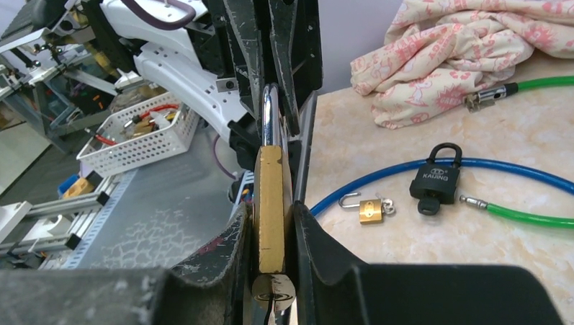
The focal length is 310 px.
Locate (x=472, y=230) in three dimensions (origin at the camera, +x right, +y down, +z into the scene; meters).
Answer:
(0.226, 0.084, 0.376)

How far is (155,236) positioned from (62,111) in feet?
11.398

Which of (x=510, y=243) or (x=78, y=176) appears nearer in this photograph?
(x=510, y=243)

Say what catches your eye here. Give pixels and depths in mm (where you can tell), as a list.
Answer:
- key (274,294)
- small brass padlock (371,210): 440 mm
- black padlock (436,180): 413 mm

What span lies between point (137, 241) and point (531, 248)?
618 mm

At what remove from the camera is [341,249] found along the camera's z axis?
0.085 meters

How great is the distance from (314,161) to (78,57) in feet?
9.227

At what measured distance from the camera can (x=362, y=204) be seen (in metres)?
0.455

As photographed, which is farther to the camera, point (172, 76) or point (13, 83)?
point (13, 83)

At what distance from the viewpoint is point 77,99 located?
307.5 cm

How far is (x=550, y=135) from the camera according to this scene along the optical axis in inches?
16.75

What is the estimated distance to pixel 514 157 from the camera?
0.424m

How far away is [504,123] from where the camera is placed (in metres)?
0.470

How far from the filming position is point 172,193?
0.670 m

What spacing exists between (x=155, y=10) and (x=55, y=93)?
11.261 ft

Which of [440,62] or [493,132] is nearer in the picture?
[493,132]

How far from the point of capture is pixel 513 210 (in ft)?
1.191

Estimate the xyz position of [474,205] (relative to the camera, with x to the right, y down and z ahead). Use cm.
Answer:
(23.8, 5.5, 39.1)
